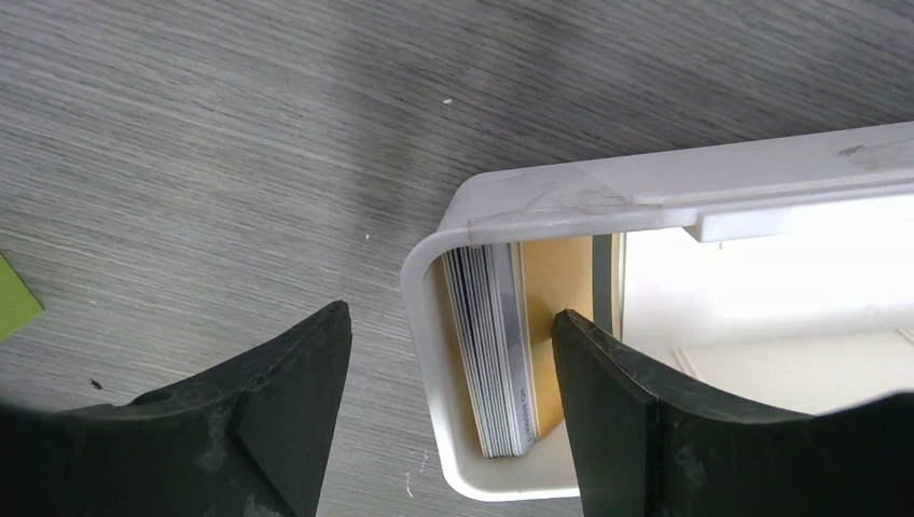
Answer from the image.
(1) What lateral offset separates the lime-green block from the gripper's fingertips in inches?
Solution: 6.9 in left.
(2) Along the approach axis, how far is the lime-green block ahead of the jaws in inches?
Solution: 0.8 in along the approach axis.
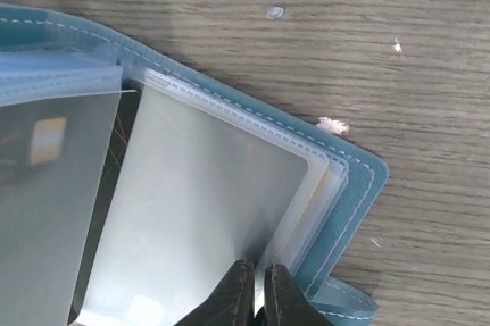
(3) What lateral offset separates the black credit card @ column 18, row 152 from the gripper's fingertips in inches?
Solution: 2.0 in left.
